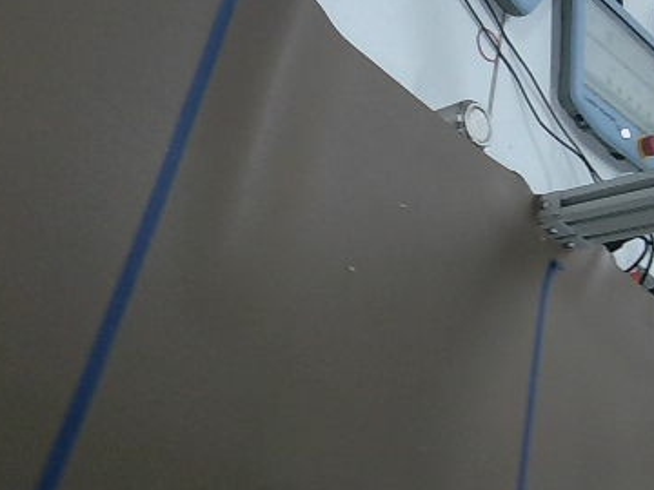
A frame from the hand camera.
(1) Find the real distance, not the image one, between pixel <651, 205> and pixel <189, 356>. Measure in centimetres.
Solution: That's roughly 42.4 centimetres.
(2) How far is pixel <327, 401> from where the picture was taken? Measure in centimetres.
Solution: 56.0 centimetres or so.
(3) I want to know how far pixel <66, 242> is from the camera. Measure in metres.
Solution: 0.452 metres from the camera.
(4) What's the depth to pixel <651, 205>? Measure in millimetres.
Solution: It's 704 millimetres away.
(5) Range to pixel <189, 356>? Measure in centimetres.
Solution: The depth is 49.3 centimetres.
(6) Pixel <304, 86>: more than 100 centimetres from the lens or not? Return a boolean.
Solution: False
